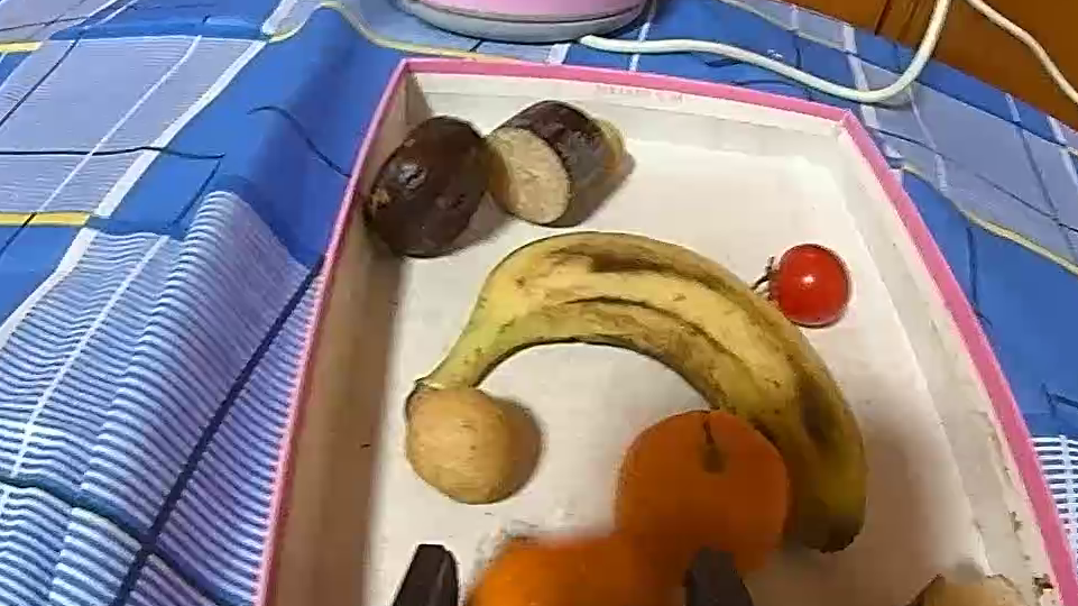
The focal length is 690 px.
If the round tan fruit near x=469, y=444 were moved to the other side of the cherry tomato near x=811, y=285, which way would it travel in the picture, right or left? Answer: right
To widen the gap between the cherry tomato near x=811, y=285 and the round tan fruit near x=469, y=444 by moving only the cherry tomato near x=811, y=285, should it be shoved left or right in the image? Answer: right
